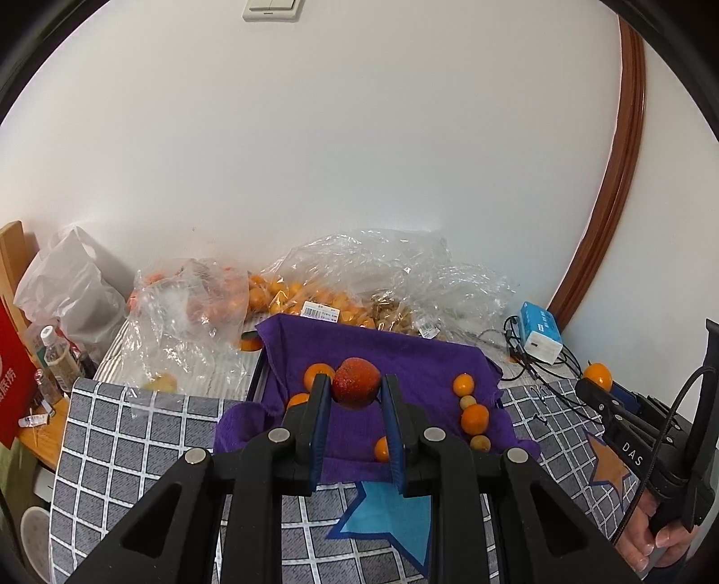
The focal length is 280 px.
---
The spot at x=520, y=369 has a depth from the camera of 18 inches.
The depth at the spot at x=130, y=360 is 10 inches.
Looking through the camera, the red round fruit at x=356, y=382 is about 4 inches away.
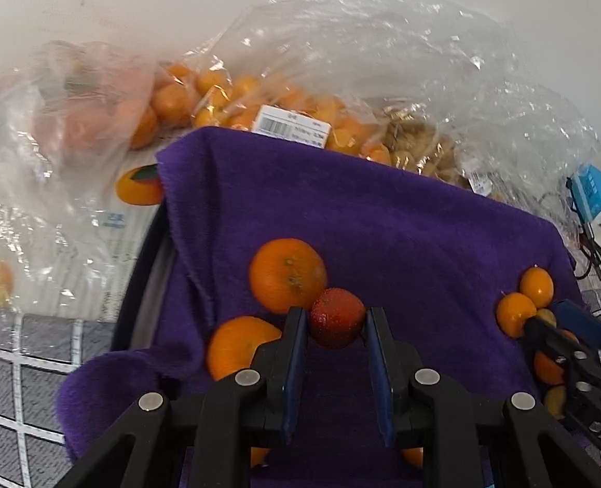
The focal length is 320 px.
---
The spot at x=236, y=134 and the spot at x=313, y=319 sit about 6 inches from each other.
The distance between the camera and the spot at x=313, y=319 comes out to 5 inches.
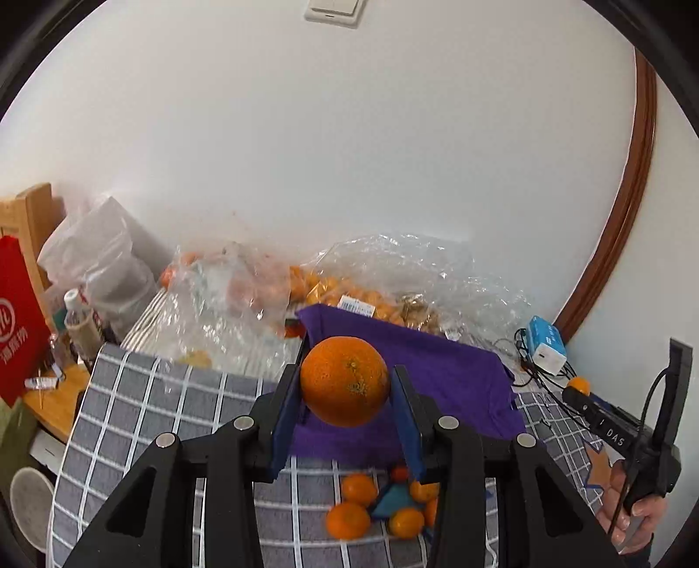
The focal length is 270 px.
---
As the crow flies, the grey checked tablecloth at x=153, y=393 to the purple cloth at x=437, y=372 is 15 inches.
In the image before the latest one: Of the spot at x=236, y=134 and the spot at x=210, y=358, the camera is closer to the spot at x=210, y=358.
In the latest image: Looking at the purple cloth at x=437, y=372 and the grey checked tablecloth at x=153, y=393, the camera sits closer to the grey checked tablecloth.
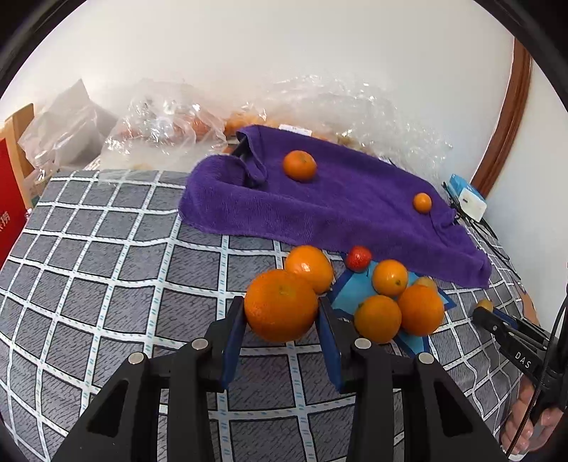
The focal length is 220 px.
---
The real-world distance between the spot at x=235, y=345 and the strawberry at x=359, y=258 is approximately 5 inches.
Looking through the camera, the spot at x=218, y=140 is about 10 inches away.
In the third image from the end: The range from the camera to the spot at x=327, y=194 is 9 inches.
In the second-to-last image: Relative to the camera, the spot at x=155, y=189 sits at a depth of 15 inches.
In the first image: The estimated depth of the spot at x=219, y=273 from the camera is 15 inches.
